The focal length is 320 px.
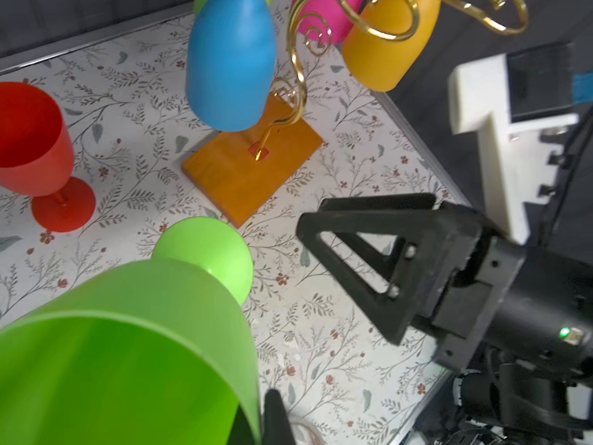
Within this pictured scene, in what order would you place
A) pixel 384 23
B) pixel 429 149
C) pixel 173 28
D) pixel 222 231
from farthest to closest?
pixel 429 149 → pixel 173 28 → pixel 384 23 → pixel 222 231

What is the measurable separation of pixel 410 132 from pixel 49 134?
60.7cm

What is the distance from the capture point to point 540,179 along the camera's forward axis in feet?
0.565

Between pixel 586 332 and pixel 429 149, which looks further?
pixel 429 149

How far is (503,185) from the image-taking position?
166mm

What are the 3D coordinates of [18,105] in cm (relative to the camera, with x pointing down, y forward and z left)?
(-10.3, 27.5, 26.2)

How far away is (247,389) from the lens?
0.255 feet

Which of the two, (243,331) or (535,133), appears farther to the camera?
(535,133)

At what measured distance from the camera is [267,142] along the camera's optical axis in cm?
51.6

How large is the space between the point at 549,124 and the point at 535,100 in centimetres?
1.2

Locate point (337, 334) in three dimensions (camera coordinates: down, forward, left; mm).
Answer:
(152, 477, -56)

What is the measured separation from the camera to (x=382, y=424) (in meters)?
0.459

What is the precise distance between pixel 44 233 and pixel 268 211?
0.995 feet

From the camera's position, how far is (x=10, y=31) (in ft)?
1.399

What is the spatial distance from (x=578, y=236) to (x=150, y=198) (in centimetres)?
70.6

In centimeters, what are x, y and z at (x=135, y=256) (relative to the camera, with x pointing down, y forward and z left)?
(4.2, 40.7, 21.6)

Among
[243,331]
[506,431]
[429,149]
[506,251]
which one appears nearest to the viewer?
[243,331]

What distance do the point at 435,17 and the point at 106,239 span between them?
45.1 centimetres

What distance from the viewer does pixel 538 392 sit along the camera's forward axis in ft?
1.291

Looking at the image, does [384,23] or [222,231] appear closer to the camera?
[222,231]

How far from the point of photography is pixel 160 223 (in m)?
0.433

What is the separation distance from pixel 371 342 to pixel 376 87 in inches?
12.97

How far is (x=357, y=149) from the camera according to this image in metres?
0.605
